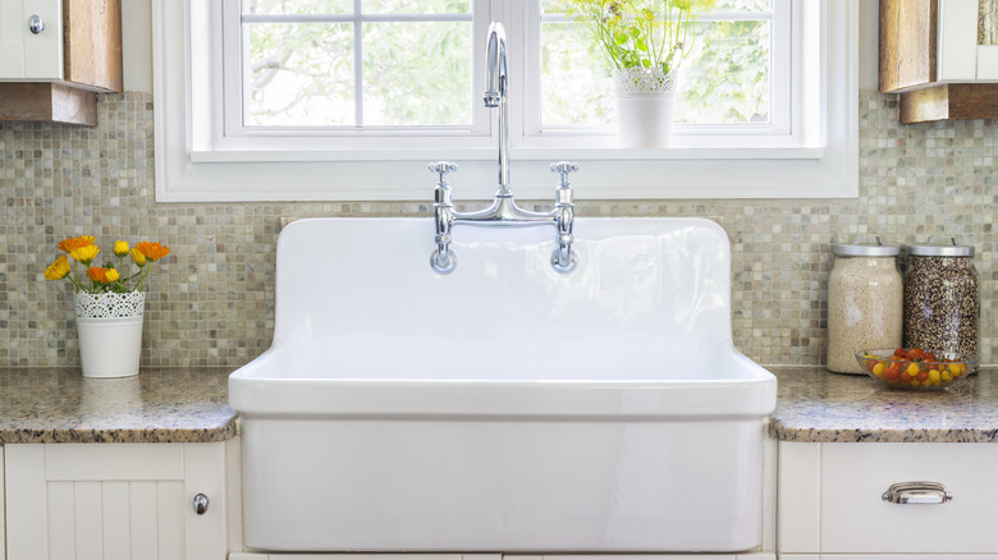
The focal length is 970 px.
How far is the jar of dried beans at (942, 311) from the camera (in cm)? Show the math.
Endpoints: (953, 238), (953, 354)
Physical size ≈ 22.0 cm
Size in pixels = 354 - 238 = 116 px
Distance from the camera = focal length · physical size / size in pixels = 970 · 22.0 / 116 = 184.0 cm
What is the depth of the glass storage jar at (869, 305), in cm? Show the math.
Endpoints: (864, 244), (862, 375)
Physical size ≈ 25.0 cm
Size in pixels = √((864 - 862)² + (375 - 244)²) = 131 px
Distance from the camera = focal length · physical size / size in pixels = 970 · 25.0 / 131 = 185.1 cm
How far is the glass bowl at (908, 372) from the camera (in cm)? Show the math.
Endpoints: (857, 360), (976, 367)
Physical size ≈ 20.7 cm
Size in pixels = √((976 - 857)² + (367 - 360)²) = 119 px
Distance from the camera = focal length · physical size / size in pixels = 970 · 20.7 / 119 = 168.7 cm
